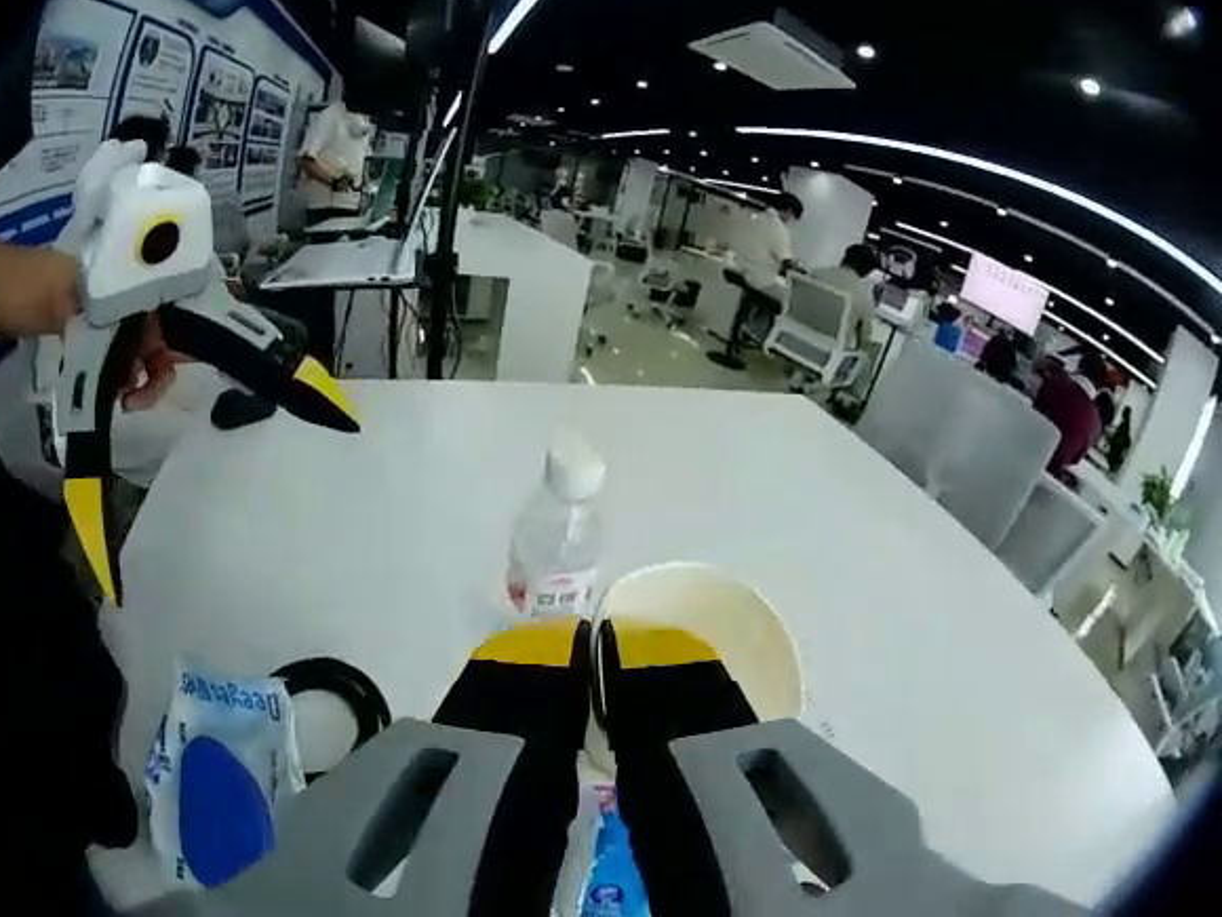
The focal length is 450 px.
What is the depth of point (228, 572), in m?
0.31
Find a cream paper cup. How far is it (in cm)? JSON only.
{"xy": [700, 599], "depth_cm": 13.9}
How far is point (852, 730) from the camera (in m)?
0.28
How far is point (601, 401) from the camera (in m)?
0.81
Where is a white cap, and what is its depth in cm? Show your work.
Position in the image: (574, 473)
Endpoints: (550, 448), (594, 493)
Size in the image = sqrt((594 - 550)^2 + (493 - 448)^2) = 63 px
Physical size ≈ 4.2 cm
Distance from the camera = focal length * physical size / size in the image = 450 * 4.2 / 63 = 30.0 cm
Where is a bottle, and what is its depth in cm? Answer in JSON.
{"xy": [555, 538], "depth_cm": 29.3}
